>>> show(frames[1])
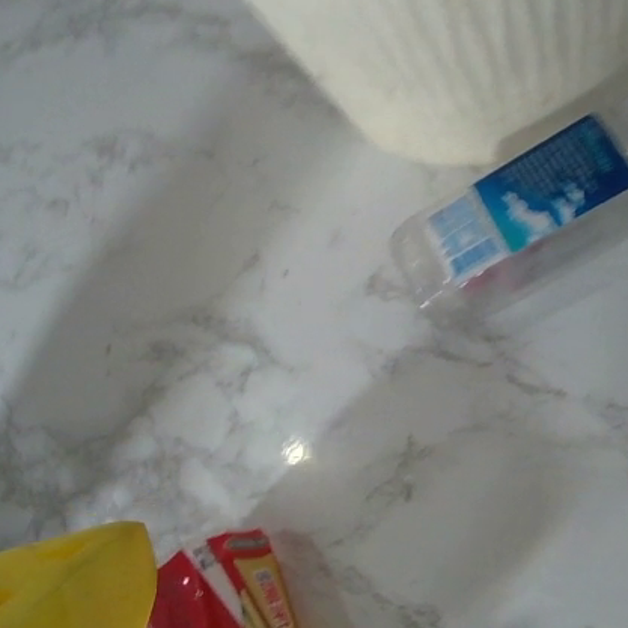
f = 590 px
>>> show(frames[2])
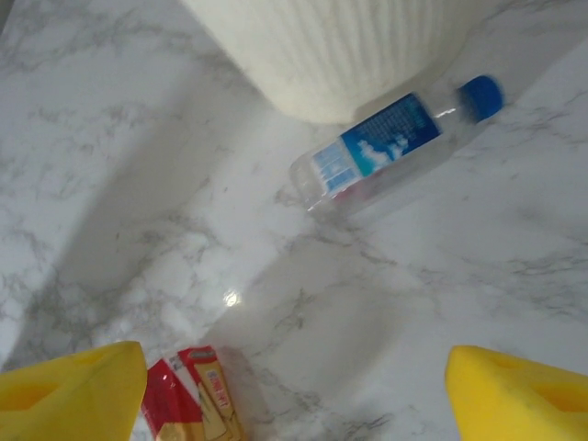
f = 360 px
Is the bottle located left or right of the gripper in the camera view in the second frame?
Right.
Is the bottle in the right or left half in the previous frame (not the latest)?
Right.
